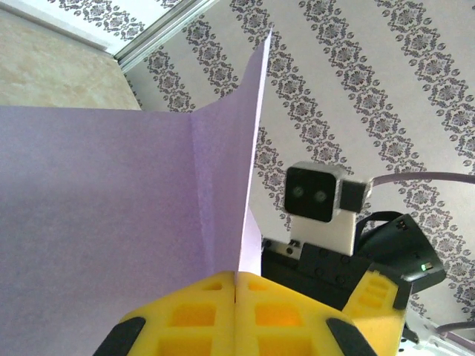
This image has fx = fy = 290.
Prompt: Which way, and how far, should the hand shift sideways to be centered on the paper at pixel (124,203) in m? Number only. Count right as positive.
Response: -0.057

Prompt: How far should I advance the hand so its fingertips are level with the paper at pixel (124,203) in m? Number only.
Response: 0.060

